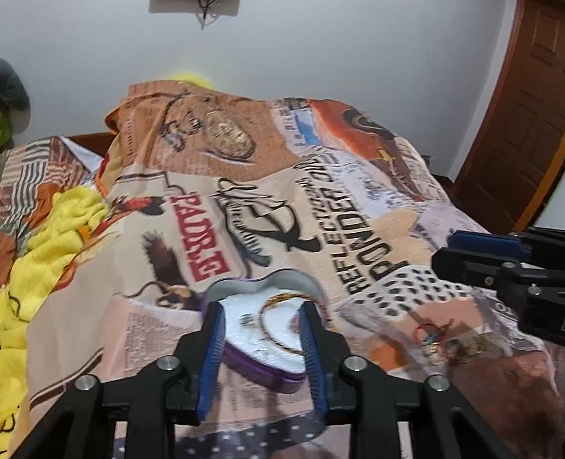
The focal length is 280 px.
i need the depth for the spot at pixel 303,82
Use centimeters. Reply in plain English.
Along the camera's viewing axis, the spot at pixel 303,82 is 136.1 cm out.
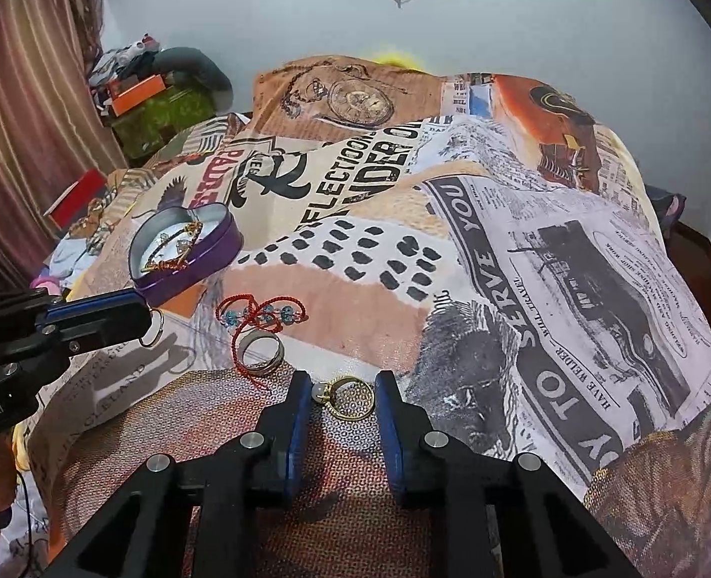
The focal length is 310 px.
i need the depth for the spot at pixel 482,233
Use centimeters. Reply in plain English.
Along the camera's viewing axis, the spot at pixel 482,233 is 18.6 cm out.
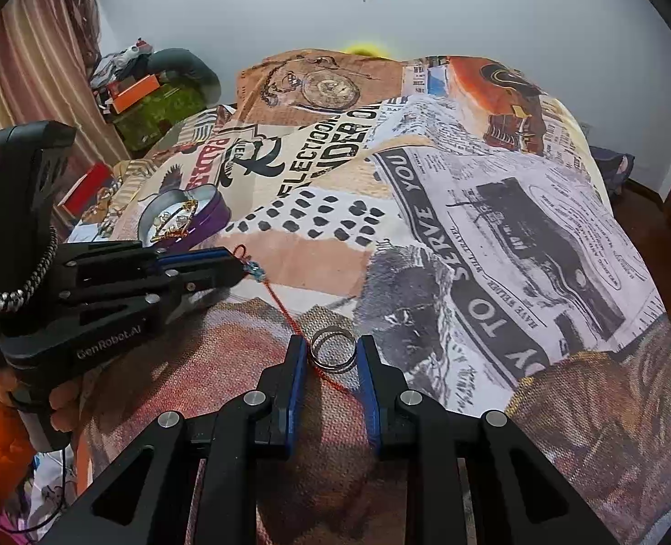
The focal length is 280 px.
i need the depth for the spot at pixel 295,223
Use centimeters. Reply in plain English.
Along the camera's viewing axis, the spot at pixel 295,223 is 18.9 cm out.
